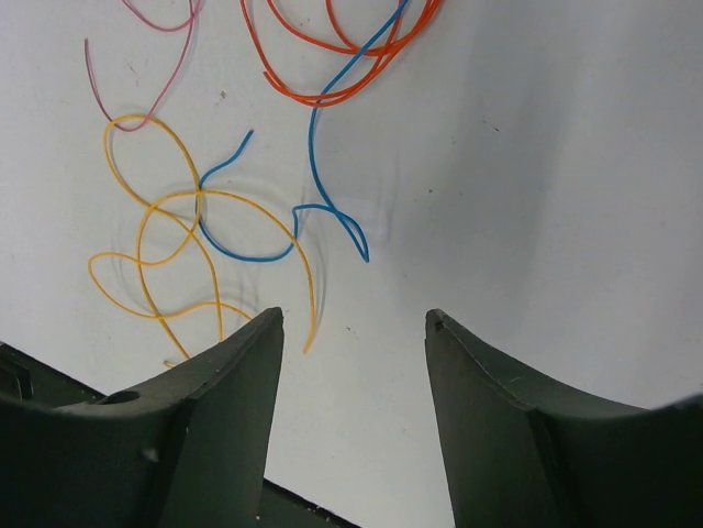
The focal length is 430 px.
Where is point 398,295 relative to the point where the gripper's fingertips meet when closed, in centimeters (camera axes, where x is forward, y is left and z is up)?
(7.1, -2.3, 0.2)

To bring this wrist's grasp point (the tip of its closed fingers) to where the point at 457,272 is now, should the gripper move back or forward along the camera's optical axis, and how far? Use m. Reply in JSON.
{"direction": "forward", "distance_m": 0.055}

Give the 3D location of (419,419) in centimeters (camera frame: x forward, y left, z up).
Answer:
(23.6, -3.4, -8.4)

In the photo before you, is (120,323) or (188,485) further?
(120,323)

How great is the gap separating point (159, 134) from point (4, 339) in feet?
0.96

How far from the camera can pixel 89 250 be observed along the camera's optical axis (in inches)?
12.39

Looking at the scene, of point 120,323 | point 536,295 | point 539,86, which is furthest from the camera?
point 120,323

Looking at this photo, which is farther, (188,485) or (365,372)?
(365,372)

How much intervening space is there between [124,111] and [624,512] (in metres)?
0.31

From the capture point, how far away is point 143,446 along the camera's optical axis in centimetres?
5.3

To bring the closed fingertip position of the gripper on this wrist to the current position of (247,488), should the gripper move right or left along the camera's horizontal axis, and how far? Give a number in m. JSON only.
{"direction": "left", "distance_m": 0.024}

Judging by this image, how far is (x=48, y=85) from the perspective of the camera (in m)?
0.29

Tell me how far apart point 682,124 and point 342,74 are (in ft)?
0.45

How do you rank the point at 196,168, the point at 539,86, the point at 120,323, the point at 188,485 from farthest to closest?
1. the point at 120,323
2. the point at 196,168
3. the point at 539,86
4. the point at 188,485

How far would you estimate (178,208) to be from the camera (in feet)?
0.88

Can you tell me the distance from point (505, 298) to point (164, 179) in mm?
212

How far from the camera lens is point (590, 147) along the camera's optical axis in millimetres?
169

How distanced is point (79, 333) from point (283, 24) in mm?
294

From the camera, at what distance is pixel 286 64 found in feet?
0.70

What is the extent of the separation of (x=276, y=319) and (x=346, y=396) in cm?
13.3

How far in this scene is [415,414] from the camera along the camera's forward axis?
23.5 centimetres

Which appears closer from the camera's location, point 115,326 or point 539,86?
point 539,86

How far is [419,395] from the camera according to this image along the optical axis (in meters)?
0.23

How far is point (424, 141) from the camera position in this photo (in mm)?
195

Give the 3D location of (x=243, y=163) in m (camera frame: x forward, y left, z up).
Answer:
(0.239, 0.063, 0.058)

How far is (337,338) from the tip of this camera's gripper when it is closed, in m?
0.10

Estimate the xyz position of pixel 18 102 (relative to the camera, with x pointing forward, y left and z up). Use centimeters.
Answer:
(30.5, 24.3, 11.8)
